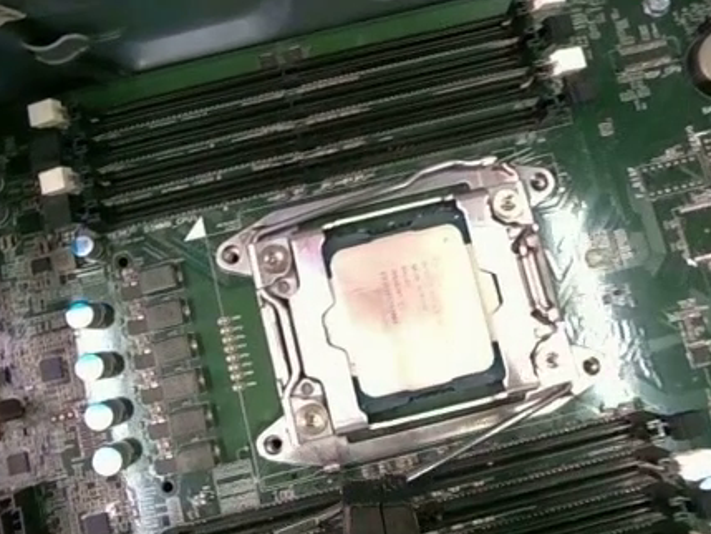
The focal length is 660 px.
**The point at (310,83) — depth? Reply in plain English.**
It's roughly 200 mm from the lens.

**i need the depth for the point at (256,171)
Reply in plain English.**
That's 195 mm.

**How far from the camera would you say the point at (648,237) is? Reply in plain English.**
It's roughly 198 mm from the lens.

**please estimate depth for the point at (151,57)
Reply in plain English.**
The point at (151,57) sits about 199 mm away.

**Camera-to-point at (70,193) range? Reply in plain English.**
That's 182 mm.

